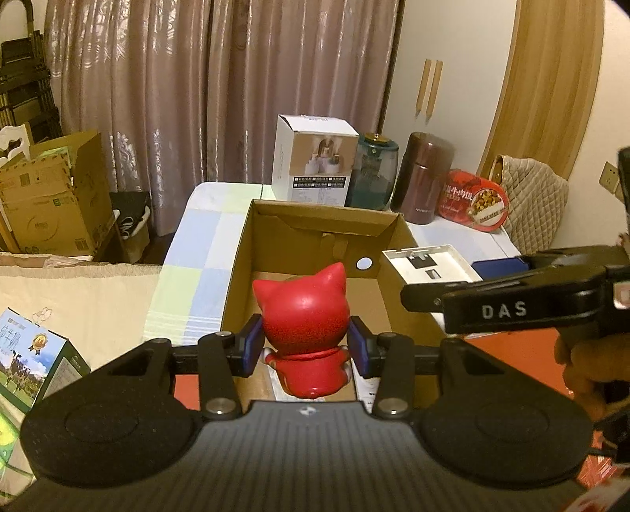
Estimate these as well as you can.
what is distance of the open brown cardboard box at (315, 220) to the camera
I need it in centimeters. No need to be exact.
about 40 centimeters

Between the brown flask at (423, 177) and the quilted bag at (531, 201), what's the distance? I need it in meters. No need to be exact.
about 0.48 meters

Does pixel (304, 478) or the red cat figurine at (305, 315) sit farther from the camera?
the red cat figurine at (305, 315)

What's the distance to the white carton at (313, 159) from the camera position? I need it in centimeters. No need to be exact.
about 53 centimeters

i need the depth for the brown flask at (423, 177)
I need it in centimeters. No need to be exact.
about 59 centimeters

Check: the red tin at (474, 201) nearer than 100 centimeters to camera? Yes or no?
yes

